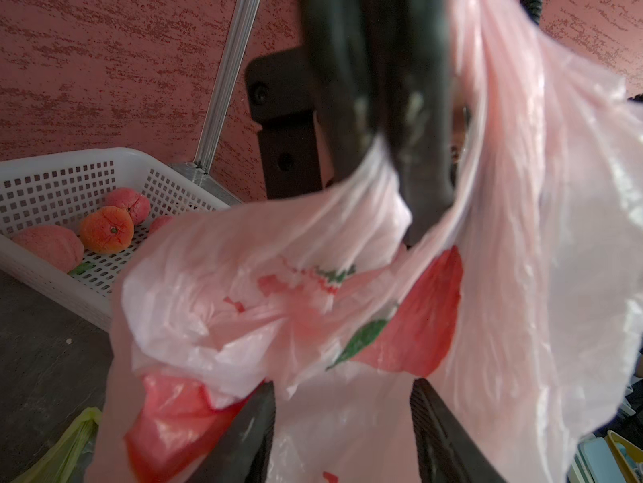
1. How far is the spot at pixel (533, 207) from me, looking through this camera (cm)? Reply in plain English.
In this image, the depth of the spot at pixel (533, 207) is roughly 6.8 centimeters.
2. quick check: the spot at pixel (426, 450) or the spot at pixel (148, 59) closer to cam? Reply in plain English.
The spot at pixel (426, 450) and the spot at pixel (148, 59) differ in depth, and the closer of them is the spot at pixel (426, 450).
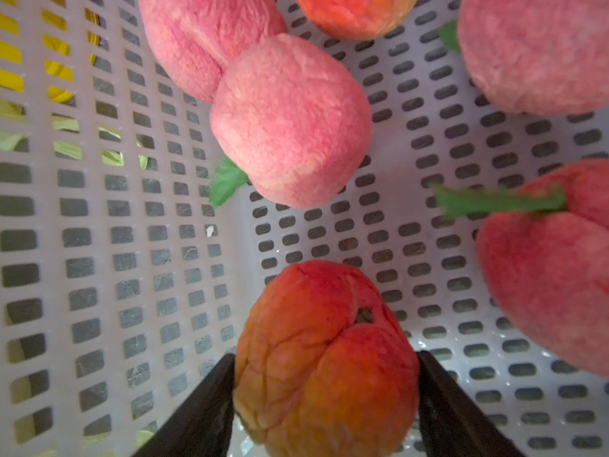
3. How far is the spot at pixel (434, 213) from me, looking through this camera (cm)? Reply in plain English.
In this image, the depth of the spot at pixel (434, 213) is roughly 12.2 centimeters.
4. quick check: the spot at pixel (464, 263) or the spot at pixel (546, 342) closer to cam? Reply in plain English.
The spot at pixel (464, 263) and the spot at pixel (546, 342) differ in depth, and the closer of them is the spot at pixel (546, 342).
